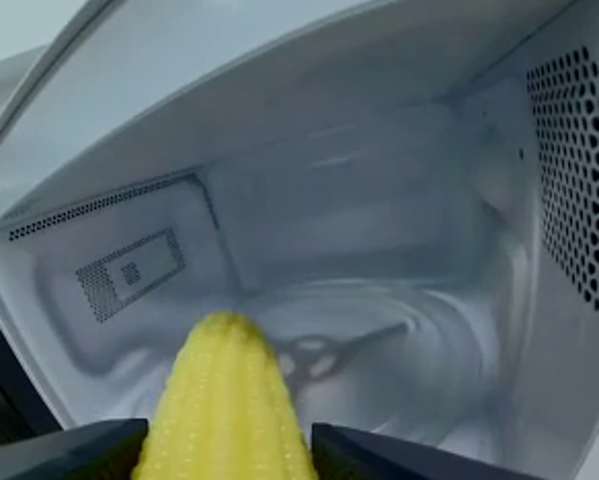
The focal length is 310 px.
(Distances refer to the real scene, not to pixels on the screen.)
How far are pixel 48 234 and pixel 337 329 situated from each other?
25.7cm

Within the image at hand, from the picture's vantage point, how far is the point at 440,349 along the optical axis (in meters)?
0.22

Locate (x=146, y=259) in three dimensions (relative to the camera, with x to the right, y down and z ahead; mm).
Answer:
(-165, 19, 310)

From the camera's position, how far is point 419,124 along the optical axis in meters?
0.28

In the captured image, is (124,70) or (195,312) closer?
(124,70)

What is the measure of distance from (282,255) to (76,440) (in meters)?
0.34

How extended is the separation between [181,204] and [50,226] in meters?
0.18

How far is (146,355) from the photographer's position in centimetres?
26.6

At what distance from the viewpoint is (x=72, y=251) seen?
0.21 meters

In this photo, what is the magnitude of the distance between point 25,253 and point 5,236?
2.0 centimetres

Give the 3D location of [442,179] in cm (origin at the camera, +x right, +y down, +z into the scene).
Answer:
(13.5, -5.8, 29.3)

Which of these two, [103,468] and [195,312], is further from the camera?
[195,312]

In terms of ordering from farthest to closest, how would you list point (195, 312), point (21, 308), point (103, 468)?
point (195, 312) > point (21, 308) > point (103, 468)

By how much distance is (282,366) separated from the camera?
0.803ft

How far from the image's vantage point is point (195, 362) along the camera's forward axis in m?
0.10

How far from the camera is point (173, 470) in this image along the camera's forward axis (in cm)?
6.1

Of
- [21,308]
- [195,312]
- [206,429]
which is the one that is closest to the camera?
[206,429]

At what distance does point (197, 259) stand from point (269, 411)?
1.040 ft

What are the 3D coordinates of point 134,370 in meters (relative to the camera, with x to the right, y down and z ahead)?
(-0.152, 0.122, 0.246)

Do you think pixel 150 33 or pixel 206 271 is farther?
pixel 206 271

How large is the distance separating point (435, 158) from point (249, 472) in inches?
11.65

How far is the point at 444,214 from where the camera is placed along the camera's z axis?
300 mm

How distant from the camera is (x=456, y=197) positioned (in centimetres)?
28.9
